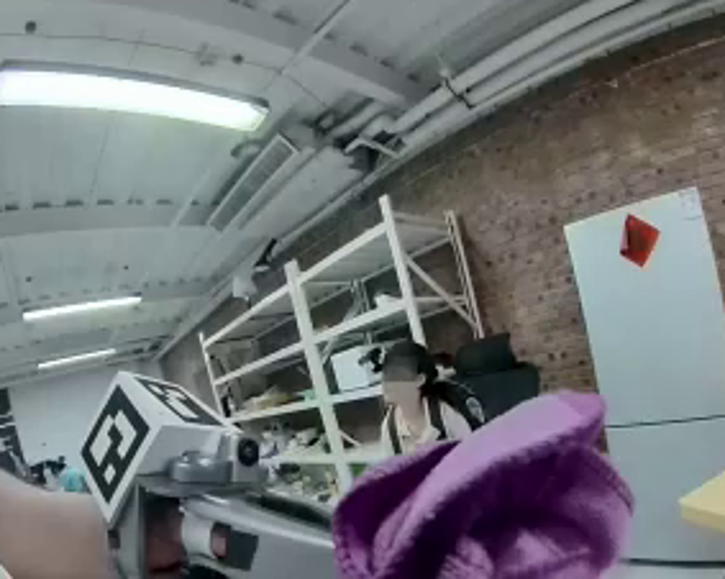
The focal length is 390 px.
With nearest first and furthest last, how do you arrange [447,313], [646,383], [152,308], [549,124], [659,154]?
[646,383]
[659,154]
[549,124]
[447,313]
[152,308]

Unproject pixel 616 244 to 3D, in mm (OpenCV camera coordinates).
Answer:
(914, -211, 1281)

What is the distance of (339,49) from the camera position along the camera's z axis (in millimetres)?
2070

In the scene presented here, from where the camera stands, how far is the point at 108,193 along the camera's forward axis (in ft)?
9.211

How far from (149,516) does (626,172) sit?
225.7 centimetres

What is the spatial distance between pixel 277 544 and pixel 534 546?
114mm

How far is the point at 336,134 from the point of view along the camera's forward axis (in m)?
2.661

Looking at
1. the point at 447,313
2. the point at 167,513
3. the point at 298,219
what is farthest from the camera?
the point at 298,219

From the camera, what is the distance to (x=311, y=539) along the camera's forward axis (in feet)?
0.462

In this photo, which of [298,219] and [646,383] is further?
[298,219]

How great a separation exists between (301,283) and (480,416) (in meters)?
1.565

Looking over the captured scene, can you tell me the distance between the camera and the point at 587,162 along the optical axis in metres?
1.900

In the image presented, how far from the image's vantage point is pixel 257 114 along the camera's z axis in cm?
194.2

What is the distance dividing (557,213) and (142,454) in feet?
7.375

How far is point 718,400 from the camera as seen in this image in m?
0.980

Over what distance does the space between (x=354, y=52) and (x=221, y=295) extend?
3273mm

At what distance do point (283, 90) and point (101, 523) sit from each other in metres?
2.557

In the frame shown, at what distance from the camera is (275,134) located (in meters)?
2.726

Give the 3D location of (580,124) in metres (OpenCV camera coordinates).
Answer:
(1.121, -0.953, 1.929)

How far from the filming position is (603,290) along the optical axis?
1311 mm

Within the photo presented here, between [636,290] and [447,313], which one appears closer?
[636,290]

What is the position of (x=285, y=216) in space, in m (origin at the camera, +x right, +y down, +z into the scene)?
(-0.636, -0.614, 3.342)
